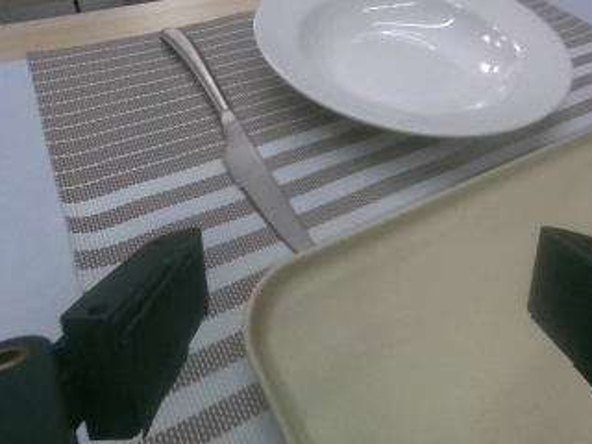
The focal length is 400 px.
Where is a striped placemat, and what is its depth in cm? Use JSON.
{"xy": [134, 137], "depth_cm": 23.5}
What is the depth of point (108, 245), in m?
0.191
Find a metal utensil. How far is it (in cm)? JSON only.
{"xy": [243, 161], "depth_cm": 22.9}
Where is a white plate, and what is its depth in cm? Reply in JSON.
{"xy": [426, 67], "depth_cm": 29.5}
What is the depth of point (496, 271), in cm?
19.9
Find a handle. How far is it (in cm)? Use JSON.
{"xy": [172, 36], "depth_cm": 29.0}
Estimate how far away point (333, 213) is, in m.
0.214
